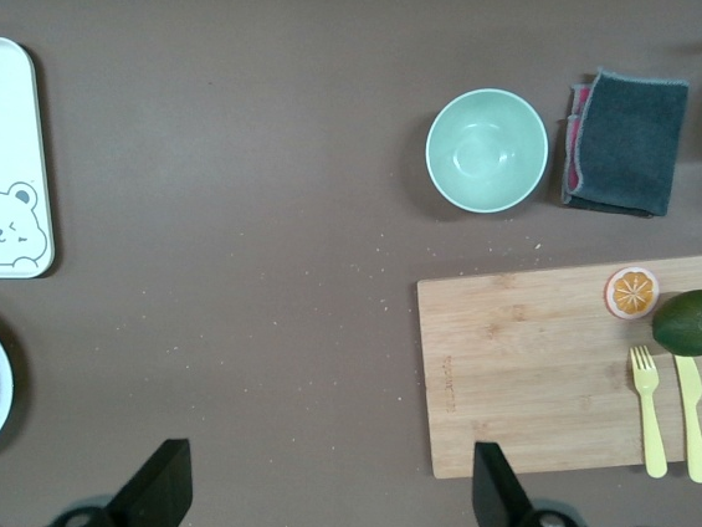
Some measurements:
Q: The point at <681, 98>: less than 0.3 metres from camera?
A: no
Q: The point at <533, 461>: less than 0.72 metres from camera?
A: yes
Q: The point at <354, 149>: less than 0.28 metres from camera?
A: no
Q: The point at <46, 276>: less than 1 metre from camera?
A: yes
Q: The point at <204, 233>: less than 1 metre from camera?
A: yes
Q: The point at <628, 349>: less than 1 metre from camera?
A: yes
